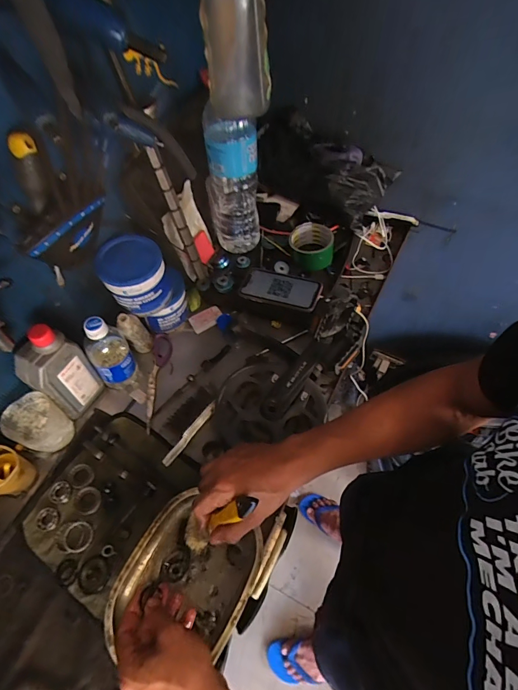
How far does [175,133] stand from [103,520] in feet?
2.157

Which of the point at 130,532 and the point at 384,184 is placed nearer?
the point at 130,532

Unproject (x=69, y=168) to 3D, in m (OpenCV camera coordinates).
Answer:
(-0.227, -0.212, 0.435)

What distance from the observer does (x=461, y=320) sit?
1013 millimetres

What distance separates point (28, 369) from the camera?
0.511 meters

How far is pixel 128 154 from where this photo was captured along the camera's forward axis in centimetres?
54.5

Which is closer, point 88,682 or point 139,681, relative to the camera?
point 139,681

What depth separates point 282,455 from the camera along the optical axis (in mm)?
431

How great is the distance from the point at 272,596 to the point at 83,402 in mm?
983

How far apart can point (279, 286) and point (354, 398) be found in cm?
72.1

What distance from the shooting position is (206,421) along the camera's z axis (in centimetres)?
61.8

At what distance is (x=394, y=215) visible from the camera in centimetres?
85.9

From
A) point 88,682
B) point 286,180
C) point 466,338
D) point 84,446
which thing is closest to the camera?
point 88,682

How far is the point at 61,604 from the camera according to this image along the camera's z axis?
48.1 centimetres

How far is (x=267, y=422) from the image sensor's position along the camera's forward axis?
0.575m

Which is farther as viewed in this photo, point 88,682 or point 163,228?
point 163,228

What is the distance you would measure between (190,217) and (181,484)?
0.489m

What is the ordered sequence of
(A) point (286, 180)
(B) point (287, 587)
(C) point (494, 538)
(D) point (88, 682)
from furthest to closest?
(B) point (287, 587) → (A) point (286, 180) → (D) point (88, 682) → (C) point (494, 538)

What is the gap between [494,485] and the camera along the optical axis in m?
0.239

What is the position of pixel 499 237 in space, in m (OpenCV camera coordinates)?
(0.561, -0.250, 0.850)

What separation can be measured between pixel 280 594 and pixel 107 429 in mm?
955

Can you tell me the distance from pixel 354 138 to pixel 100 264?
55.8 centimetres

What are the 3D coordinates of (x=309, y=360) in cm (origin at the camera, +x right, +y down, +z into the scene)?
(8.9, 2.7, 64.5)
